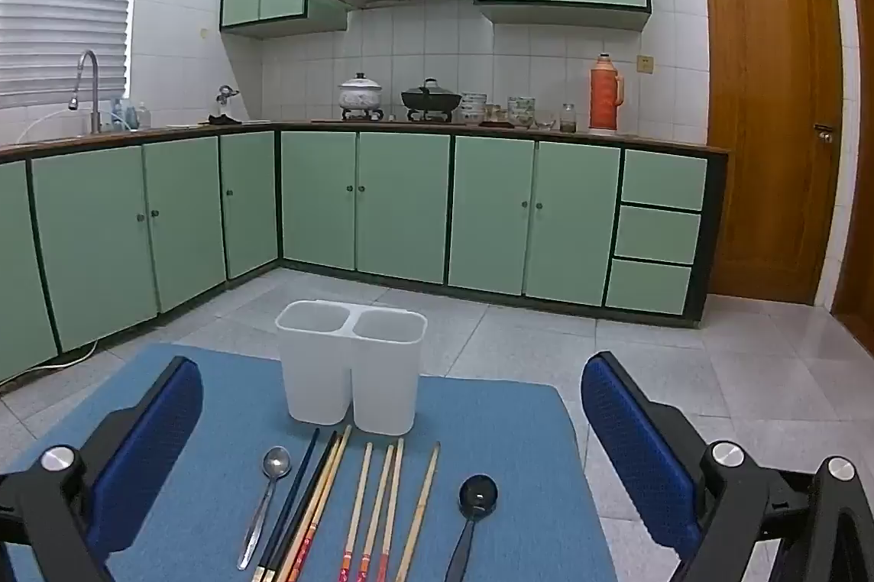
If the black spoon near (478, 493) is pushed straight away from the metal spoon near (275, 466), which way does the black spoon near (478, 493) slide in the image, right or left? Right.
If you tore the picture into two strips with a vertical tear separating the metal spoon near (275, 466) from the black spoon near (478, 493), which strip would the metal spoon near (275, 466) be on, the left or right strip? Left.
